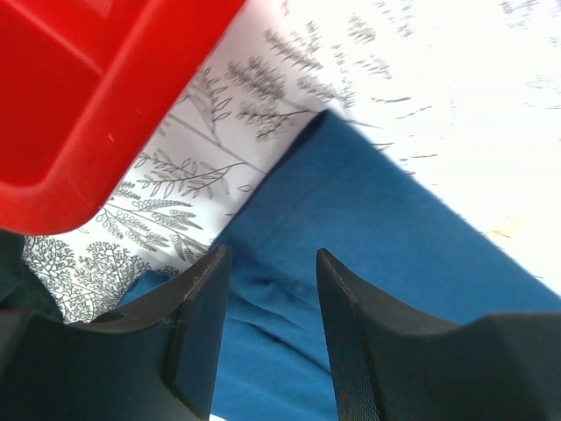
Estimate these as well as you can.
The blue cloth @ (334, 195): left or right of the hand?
Right!
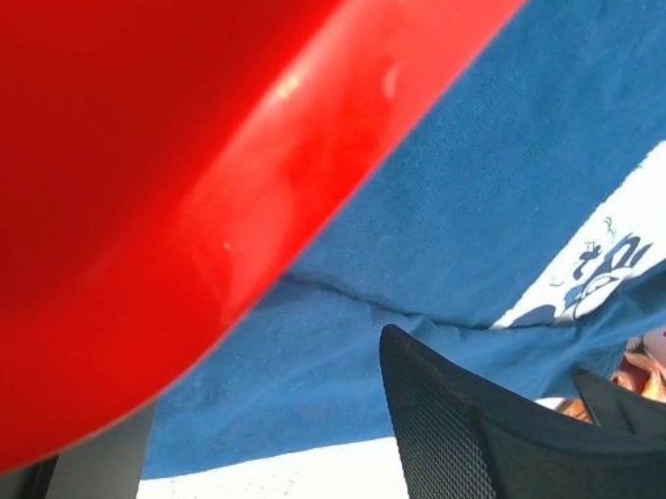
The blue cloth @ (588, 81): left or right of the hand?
Right!
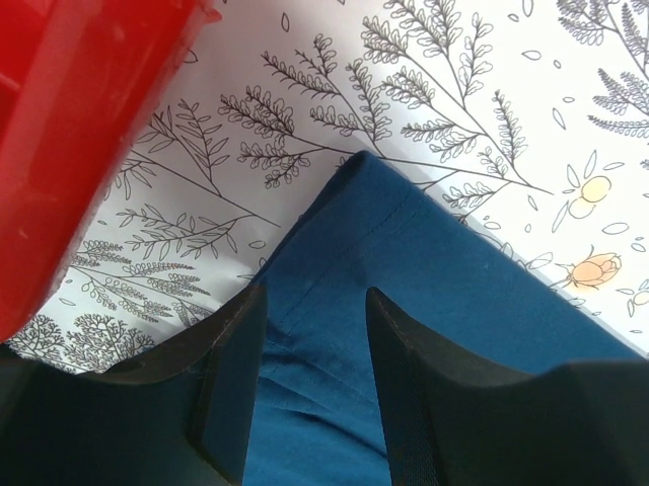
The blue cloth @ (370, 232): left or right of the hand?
Right!
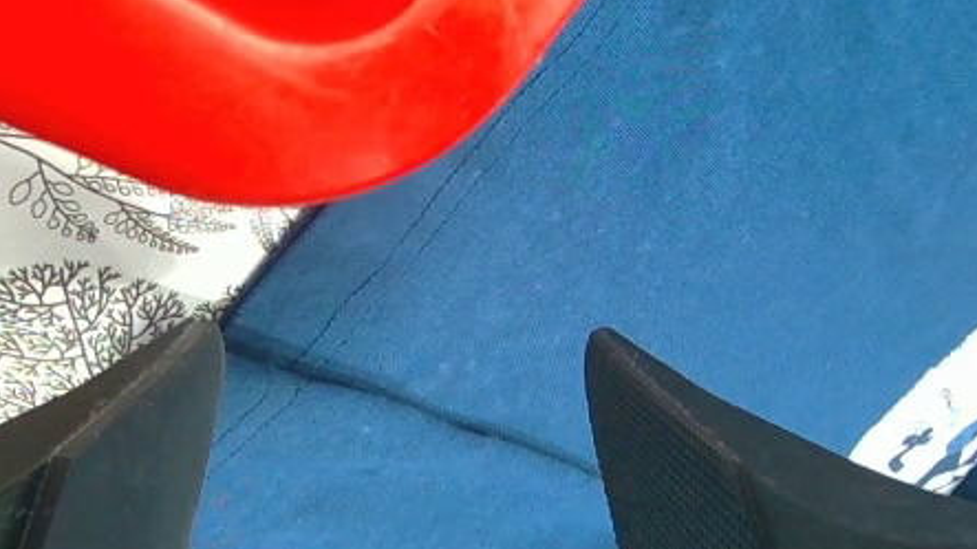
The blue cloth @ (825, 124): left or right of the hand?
Right!
